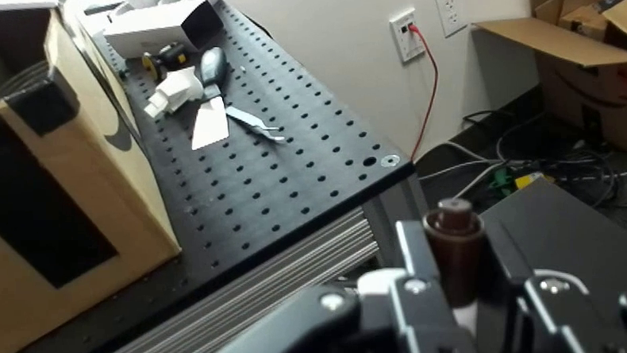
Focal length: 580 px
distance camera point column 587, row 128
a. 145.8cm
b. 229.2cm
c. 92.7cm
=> a. 145.8cm
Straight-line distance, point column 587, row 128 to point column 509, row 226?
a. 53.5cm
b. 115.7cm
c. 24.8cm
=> b. 115.7cm
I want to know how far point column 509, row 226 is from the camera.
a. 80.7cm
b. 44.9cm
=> b. 44.9cm
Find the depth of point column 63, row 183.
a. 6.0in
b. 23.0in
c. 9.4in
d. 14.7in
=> d. 14.7in
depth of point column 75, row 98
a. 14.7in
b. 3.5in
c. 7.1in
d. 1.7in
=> a. 14.7in
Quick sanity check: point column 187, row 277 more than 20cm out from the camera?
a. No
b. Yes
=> b. Yes
